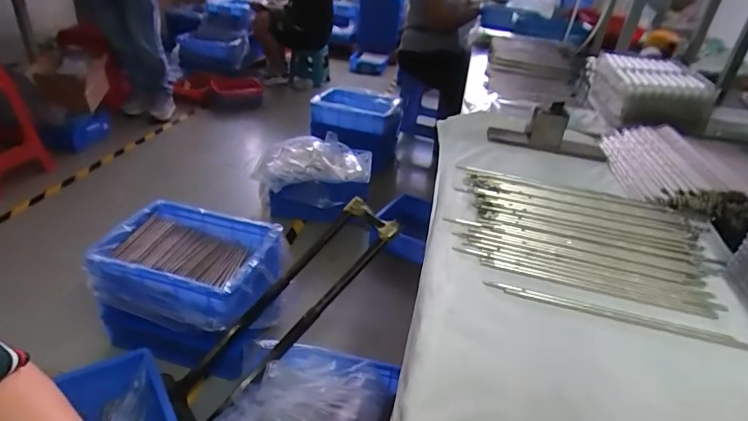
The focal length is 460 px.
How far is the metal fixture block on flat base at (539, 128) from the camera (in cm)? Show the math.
Edges: (486, 133), (605, 155)
Physical size: about 22.9 cm
Apparent size = sqrt((605 - 486)^2 + (155 - 133)^2) = 121 px
Depth = focal length * physical size / apparent size = 460 * 22.9 / 121 = 87.1 cm
